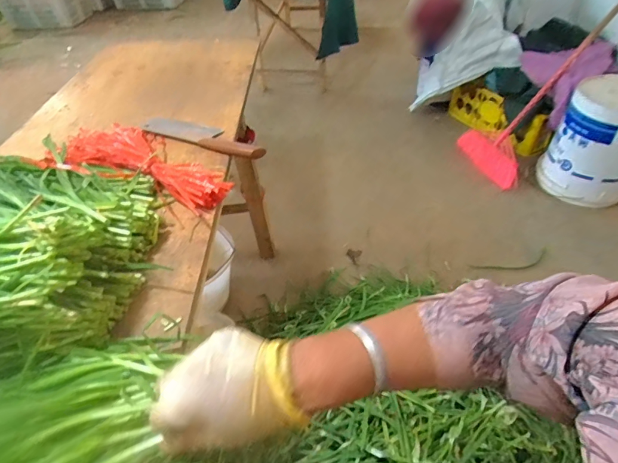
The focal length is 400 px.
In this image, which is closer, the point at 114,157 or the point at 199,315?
the point at 114,157

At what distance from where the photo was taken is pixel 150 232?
21.49 inches

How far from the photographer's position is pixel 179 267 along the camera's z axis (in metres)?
0.517

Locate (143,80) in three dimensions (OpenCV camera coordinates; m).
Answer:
(-0.419, -0.382, 1.013)

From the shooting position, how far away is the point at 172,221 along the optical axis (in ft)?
1.938

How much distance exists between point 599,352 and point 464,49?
194.7 cm

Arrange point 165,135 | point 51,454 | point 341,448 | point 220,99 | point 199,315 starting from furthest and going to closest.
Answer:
point 199,315 > point 220,99 > point 165,135 > point 341,448 > point 51,454

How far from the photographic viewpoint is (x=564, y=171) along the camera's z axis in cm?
152.0

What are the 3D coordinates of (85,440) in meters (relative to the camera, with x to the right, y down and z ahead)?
(-0.189, 0.178, 0.340)

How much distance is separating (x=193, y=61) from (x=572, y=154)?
4.392 ft

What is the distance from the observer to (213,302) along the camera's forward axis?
109.4 centimetres

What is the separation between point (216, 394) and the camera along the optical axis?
0.290 m

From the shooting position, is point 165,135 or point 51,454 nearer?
point 51,454

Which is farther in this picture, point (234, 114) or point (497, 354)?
point (234, 114)

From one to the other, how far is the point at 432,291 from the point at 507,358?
3.018 feet

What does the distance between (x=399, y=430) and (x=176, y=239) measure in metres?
0.452

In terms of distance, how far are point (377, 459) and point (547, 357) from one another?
17.00 inches

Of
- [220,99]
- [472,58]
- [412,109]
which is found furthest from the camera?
[412,109]

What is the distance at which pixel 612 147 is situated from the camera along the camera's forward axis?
4.469 ft

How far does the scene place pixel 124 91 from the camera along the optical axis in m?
0.959

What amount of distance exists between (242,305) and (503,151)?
4.260ft

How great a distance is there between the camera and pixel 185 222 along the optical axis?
586 mm

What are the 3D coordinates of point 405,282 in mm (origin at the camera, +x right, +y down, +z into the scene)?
(297, 157, 1233)
